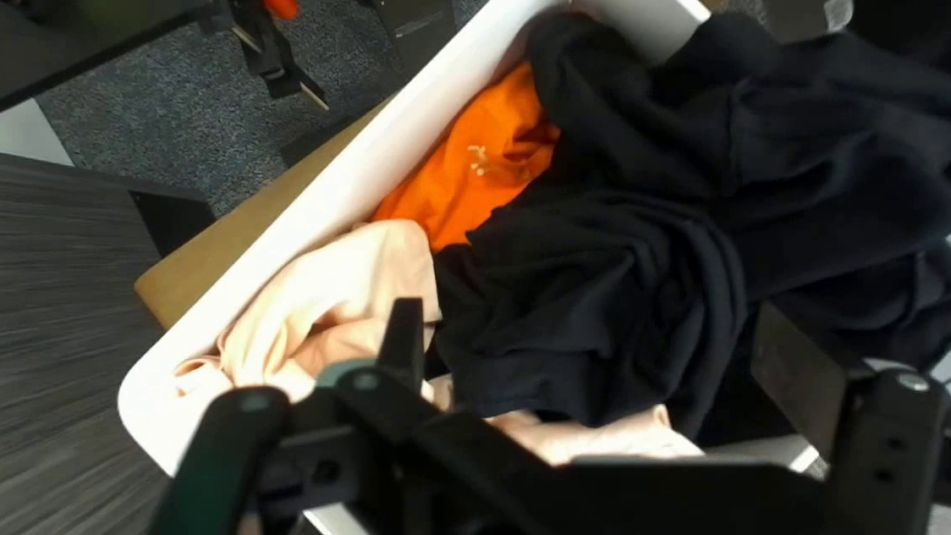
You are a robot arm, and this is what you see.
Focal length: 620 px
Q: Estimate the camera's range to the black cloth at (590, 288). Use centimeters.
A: Close to 30.0 centimeters.
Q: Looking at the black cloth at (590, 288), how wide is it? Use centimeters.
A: Probably around 12.3 centimeters.
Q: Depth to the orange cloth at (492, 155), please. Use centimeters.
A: 43.9 centimeters.
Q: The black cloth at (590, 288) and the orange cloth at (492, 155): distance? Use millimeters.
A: Approximately 167 millimeters.
